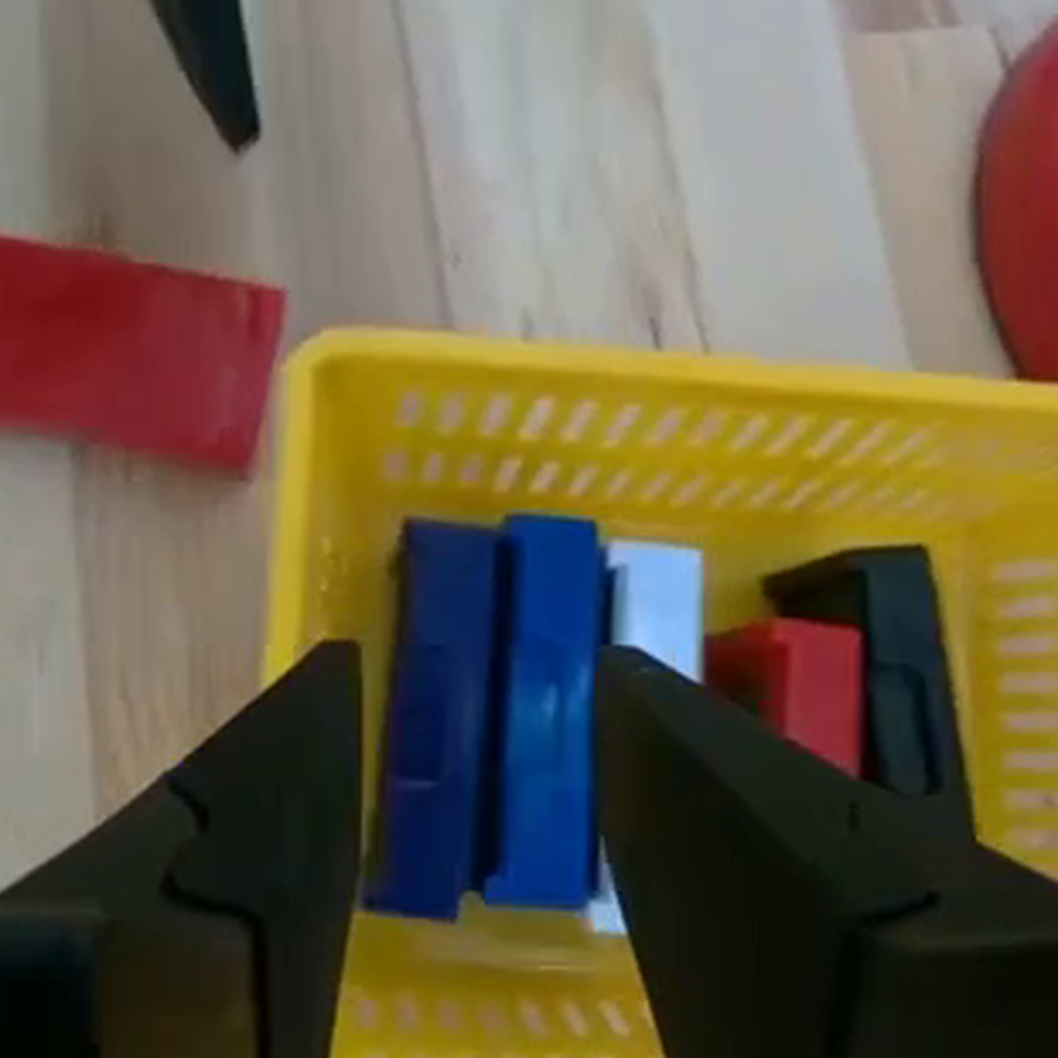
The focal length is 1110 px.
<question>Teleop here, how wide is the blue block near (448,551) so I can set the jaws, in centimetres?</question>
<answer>It measures about 1.5cm.</answer>
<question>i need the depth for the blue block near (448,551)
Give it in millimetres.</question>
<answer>The camera is 180mm from the blue block near (448,551).</answer>
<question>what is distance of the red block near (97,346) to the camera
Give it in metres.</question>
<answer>The red block near (97,346) sits about 0.204m away.</answer>
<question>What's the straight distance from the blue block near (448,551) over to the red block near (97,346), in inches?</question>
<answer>Approximately 3.0in.</answer>
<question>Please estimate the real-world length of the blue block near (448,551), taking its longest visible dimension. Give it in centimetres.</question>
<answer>Approximately 6.1cm.</answer>
